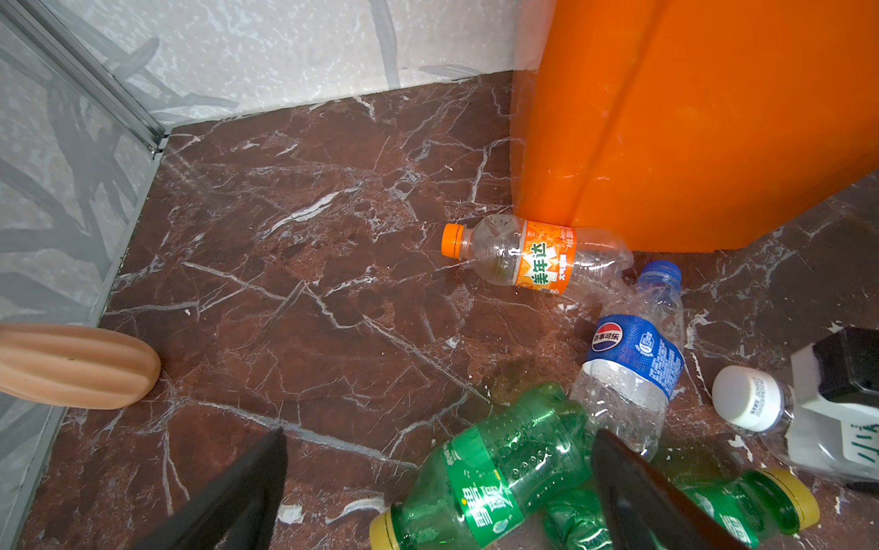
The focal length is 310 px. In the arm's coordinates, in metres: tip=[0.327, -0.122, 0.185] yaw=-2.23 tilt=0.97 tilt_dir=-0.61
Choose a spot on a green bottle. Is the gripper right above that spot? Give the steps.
Green bottle: pixel (486, 480)
Spot straight below the gripper: (449, 454)
Offset right in the image: about 0.023 m
Offset up in the image: about -0.012 m
Image right, in the arm's axes = (cos(yaw), sin(yaw)) = (cos(-2.23), sin(-2.23)) = (-0.612, -0.790)
Image up, in the arm's axes = (-sin(yaw), cos(yaw)) = (0.790, -0.612)
Move = offset right * image right + offset up * image up = 0.023 * (-0.612, -0.790) + (-0.012) * (0.790, -0.612) = (-0.024, -0.011) m
Target = tip + move = (0.327, -0.122) + (-0.024, -0.011) = (0.303, -0.133) m
Distance to move = sqrt((-0.024)^2 + (-0.011)^2) = 0.026 m
Lined up (within 0.02 m)? 0.026 >= 0.02, so no
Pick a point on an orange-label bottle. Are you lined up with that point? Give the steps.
Orange-label bottle: pixel (547, 241)
Spot straight below the gripper: (449, 454)
Offset right in the image: about 0.086 m
Offset up in the image: about 0.144 m
Image right, in the arm's axes = (cos(yaw), sin(yaw)) = (cos(-2.23), sin(-2.23)) = (-0.612, -0.790)
Image up, in the arm's axes = (-sin(yaw), cos(yaw)) = (0.790, -0.612)
Move = offset right * image right + offset up * image up = 0.086 * (-0.612, -0.790) + 0.144 * (0.790, -0.612) = (0.061, -0.156) m
Target = tip + move = (0.327, -0.122) + (0.061, -0.156) = (0.388, -0.278) m
Distance to move = sqrt(0.061^2 + (-0.156)^2) = 0.168 m
Lined up (within 0.02 m)? 0.168 >= 0.02, so no
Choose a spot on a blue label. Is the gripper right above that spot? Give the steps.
Blue label: pixel (630, 342)
Spot straight below the gripper: (449, 454)
Offset right in the image: about 0.136 m
Offset up in the image: about 0.068 m
Image right, in the arm's axes = (cos(yaw), sin(yaw)) = (cos(-2.23), sin(-2.23)) = (-0.612, -0.790)
Image up, in the arm's axes = (-sin(yaw), cos(yaw)) = (0.790, -0.612)
Move = offset right * image right + offset up * image up = 0.136 * (-0.612, -0.790) + 0.068 * (0.790, -0.612) = (-0.030, -0.149) m
Target = tip + move = (0.327, -0.122) + (-0.030, -0.149) = (0.297, -0.271) m
Distance to move = sqrt((-0.030)^2 + (-0.149)^2) = 0.152 m
Lined up (within 0.02 m)? 0.152 >= 0.02, so no
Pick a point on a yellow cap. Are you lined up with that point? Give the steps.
Yellow cap: pixel (798, 493)
Spot straight below the gripper: (449, 454)
Offset right in the image: about 0.212 m
Offset up in the image: about -0.020 m
Image right, in the arm's axes = (cos(yaw), sin(yaw)) = (cos(-2.23), sin(-2.23)) = (-0.612, -0.790)
Image up, in the arm's axes = (-sin(yaw), cos(yaw)) = (0.790, -0.612)
Move = offset right * image right + offset up * image up = 0.212 * (-0.612, -0.790) + (-0.020) * (0.790, -0.612) = (-0.146, -0.155) m
Target = tip + move = (0.327, -0.122) + (-0.146, -0.155) = (0.181, -0.277) m
Distance to move = sqrt((-0.146)^2 + (-0.155)^2) = 0.213 m
Lined up (within 0.02 m)? 0.213 >= 0.02, so no
